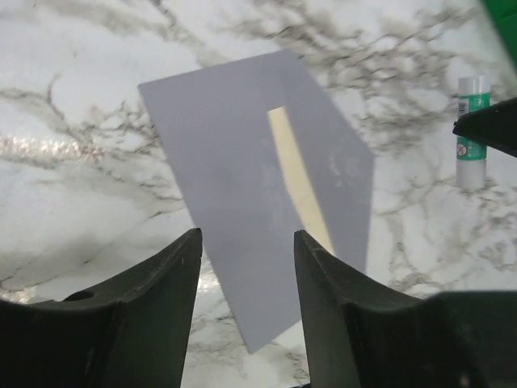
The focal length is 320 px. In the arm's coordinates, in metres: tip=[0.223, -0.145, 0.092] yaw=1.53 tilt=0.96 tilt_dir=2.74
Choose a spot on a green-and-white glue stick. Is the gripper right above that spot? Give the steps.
Green-and-white glue stick: pixel (474, 89)
Where the gripper would land: (194, 223)
Gap right in the picture: about 0.170 m
Gap up in the picture: about 0.094 m
Picture right, in the arm's axes = (cos(yaw), sin(yaw)) = (cos(1.53), sin(1.53)) = (0.041, 0.999)
Picture up, in the arm's axes = (-sin(yaw), cos(yaw)) = (-0.999, 0.041)
Move = gap right * picture right + gap up * picture up = 0.170 * (0.041, 0.999) + 0.094 * (-0.999, 0.041) = (-0.087, 0.174) m
Goal = tip + move = (0.223, -0.145) + (-0.087, 0.174) = (0.136, 0.029) m
Length of the move = sqrt((-0.087)^2 + 0.174^2) = 0.195 m
Lined up (within 0.02 m)? 0.195 >= 0.02, so no
